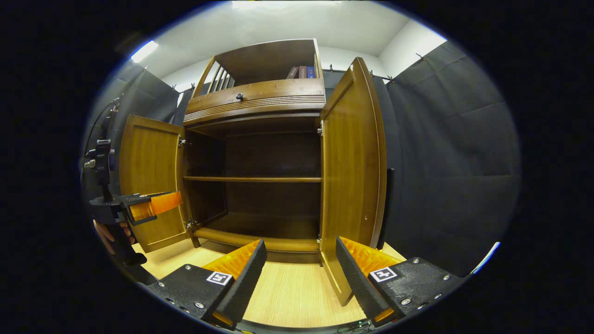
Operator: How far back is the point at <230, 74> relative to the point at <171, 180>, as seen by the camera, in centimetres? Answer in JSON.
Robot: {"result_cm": 32.2}
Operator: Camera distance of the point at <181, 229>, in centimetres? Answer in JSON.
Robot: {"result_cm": 41.2}
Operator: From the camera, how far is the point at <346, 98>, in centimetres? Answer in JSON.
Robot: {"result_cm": 19.9}
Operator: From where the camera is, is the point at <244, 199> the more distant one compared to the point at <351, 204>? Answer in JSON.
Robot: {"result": true}
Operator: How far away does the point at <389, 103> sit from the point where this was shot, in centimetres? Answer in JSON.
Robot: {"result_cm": 87.7}
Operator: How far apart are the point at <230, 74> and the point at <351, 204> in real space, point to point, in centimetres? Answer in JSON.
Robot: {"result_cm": 108.1}
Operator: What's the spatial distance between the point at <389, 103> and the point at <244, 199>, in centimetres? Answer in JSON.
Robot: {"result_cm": 128.1}
